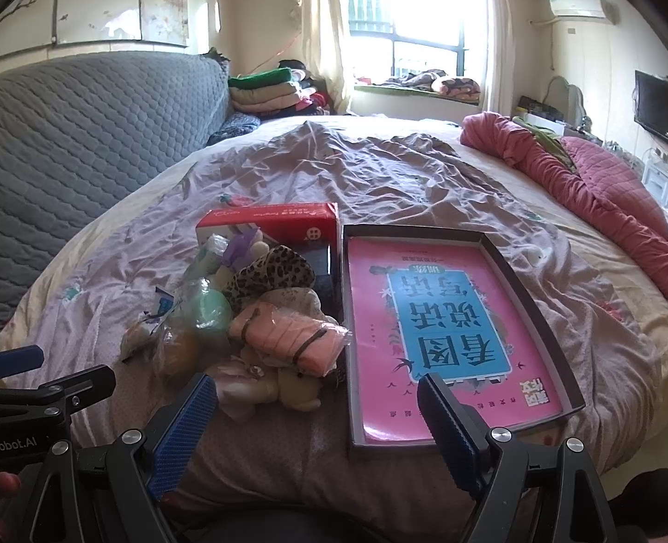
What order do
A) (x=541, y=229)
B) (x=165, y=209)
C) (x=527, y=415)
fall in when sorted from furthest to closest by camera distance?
(x=165, y=209), (x=541, y=229), (x=527, y=415)

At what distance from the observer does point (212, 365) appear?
22.6cm

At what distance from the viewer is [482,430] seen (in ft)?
0.225

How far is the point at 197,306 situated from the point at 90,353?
19.1cm

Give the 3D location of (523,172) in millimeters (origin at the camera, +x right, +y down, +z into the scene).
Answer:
(727, -397, 876)

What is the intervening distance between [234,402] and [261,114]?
1.973 m

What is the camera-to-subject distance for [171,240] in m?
0.454

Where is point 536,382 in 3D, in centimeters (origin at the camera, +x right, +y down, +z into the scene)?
(21.3, 10.7, 22.4)

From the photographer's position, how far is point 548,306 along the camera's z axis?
11.86 inches

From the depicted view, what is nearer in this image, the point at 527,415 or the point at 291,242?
the point at 527,415

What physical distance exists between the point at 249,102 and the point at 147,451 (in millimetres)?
2088

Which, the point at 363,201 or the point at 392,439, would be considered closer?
the point at 392,439

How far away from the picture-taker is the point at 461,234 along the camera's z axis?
41.1 cm

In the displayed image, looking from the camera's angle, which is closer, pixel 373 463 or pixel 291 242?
pixel 373 463

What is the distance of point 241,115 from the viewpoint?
1.529m

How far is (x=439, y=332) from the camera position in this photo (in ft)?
0.930

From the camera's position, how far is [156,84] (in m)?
0.828

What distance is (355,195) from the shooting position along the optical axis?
0.594 m

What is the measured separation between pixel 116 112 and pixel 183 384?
3.107 ft

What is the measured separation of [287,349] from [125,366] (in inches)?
7.84

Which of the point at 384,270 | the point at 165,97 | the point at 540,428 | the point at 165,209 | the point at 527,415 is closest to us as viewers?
the point at 540,428

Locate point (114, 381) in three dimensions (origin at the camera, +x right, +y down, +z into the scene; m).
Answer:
(-0.125, 0.060, 0.118)

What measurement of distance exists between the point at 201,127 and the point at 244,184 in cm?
90.6
